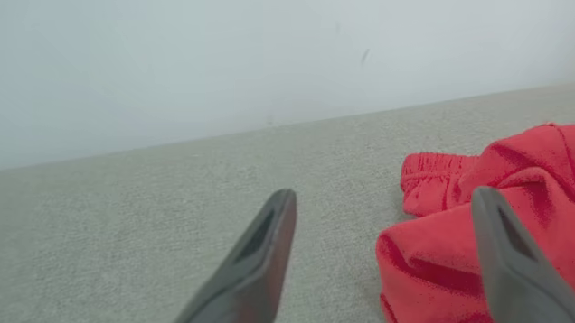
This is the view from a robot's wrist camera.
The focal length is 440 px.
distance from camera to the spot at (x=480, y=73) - 58.0 centimeters
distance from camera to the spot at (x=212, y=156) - 35.4 centimeters
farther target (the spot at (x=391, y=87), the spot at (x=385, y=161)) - the spot at (x=391, y=87)
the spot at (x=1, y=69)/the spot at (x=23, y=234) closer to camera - the spot at (x=23, y=234)
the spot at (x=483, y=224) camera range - 9.2 centimeters
